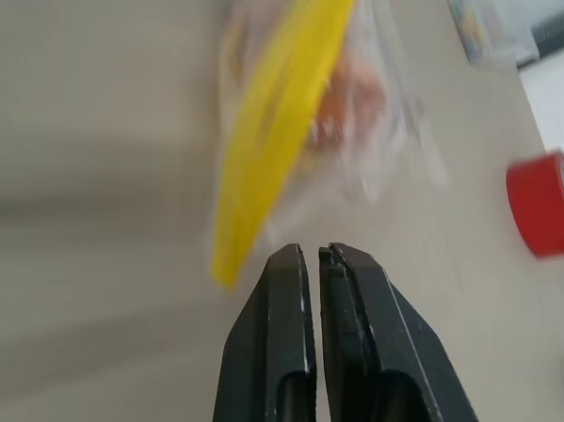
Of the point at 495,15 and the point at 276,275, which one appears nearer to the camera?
the point at 276,275

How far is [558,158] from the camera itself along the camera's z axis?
0.387 metres

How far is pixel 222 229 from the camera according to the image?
0.310ft

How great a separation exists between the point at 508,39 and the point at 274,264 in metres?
0.534

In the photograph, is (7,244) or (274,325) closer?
(274,325)

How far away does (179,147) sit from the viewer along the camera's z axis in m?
0.139

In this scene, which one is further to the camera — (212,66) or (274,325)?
(212,66)

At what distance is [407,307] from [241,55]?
0.144 m

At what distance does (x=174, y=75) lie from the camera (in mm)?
147

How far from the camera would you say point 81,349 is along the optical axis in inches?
3.96

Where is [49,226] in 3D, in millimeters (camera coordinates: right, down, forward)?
(-66, 5, 104)

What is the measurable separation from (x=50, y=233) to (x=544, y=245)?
425 mm

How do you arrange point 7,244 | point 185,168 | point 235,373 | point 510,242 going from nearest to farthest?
1. point 235,373
2. point 7,244
3. point 185,168
4. point 510,242

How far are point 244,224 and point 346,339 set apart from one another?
4.0 centimetres

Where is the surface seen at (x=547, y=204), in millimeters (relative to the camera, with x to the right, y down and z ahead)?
(262, -6, 364)

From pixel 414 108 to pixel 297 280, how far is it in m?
0.251

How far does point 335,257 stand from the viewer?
86 mm

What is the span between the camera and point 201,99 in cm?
15.2

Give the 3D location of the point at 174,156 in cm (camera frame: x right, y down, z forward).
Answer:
(-4.0, -2.0, 13.7)

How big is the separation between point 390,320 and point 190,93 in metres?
0.122

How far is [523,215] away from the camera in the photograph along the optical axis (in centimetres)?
37.8

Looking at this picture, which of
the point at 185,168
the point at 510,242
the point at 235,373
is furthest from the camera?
the point at 510,242

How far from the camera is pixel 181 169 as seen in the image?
0.449 ft
